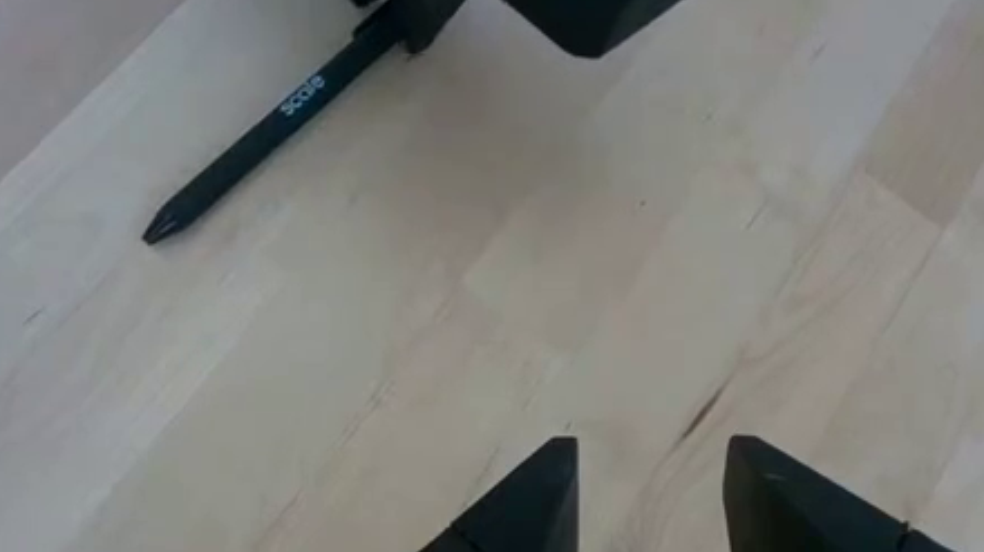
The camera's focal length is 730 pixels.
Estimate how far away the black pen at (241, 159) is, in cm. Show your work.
Actual span ≈ 12.0 cm
Edges: (150, 243), (399, 15)
Span in the image = √((399 − 150)² + (243 − 15)²) = 338 px
Distance from the camera = focal length × actual span / span in the image = 730 × 12.0 / 338 = 25.9 cm
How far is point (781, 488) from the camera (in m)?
0.084
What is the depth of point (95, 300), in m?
0.236
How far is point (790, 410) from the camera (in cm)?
26.9
